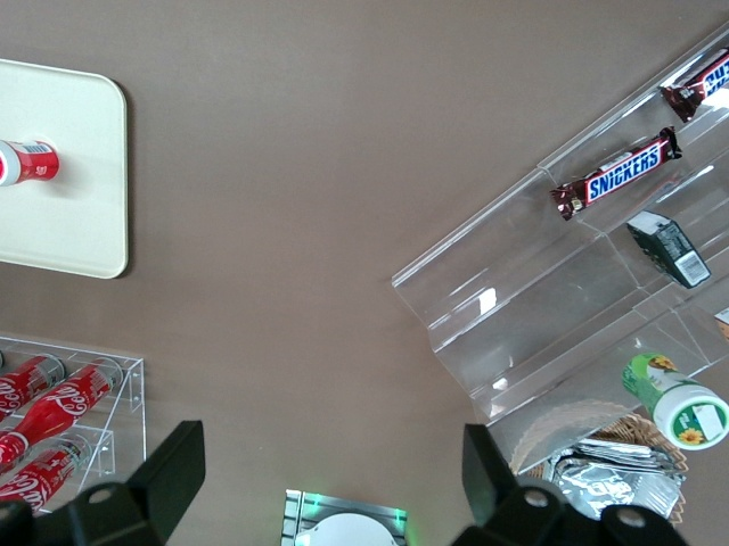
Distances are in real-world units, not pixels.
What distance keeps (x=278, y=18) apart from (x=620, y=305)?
55.1 cm

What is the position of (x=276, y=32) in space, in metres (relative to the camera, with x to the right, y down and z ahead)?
(-0.110, -0.274, 0.524)

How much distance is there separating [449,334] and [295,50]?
1.317 ft

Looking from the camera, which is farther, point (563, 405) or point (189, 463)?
point (563, 405)

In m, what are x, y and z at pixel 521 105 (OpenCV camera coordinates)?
(0.175, -0.193, 0.531)

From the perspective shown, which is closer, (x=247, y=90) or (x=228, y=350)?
(x=247, y=90)

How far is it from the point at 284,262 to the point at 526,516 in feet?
1.768

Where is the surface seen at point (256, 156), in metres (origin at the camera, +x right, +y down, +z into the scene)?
(-0.144, -0.143, 0.568)

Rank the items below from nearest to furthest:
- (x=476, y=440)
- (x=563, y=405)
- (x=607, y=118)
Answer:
(x=476, y=440) → (x=607, y=118) → (x=563, y=405)

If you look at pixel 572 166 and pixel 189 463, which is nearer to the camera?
pixel 189 463

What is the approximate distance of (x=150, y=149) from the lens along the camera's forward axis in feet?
1.887

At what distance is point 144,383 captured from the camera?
684 mm

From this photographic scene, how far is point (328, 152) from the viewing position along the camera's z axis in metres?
0.560

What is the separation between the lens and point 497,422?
0.573 meters

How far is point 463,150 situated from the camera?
548 mm

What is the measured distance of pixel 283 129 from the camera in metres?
0.556

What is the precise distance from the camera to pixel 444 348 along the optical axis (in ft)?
2.040

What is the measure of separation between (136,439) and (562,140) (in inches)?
29.80

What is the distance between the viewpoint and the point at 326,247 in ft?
1.955

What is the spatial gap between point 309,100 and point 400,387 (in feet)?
1.332

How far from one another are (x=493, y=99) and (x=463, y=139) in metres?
0.055

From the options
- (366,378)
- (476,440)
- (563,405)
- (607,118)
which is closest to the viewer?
(476,440)

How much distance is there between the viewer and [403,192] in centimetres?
56.8
